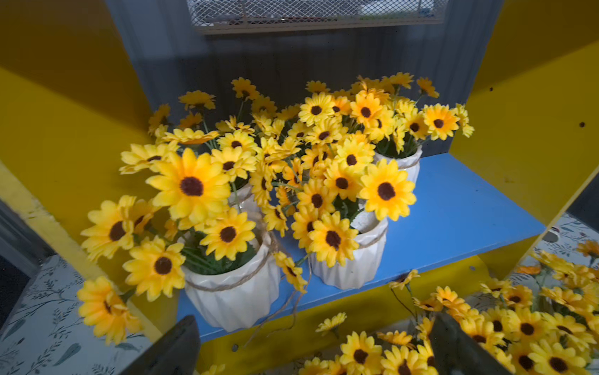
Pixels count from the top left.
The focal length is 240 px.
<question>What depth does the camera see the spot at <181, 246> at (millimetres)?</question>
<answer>Approximately 156 mm.</answer>
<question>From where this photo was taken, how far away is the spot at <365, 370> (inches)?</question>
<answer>7.8 in, roughly.</answer>
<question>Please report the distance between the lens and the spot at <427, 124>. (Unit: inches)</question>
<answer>The spot at <427, 124> sits about 10.5 in away.</answer>
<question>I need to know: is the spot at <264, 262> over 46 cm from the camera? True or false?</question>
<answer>false</answer>
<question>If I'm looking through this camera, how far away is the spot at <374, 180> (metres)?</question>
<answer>I'd say 0.153 m.</answer>
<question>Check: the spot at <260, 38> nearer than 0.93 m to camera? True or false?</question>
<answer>true</answer>
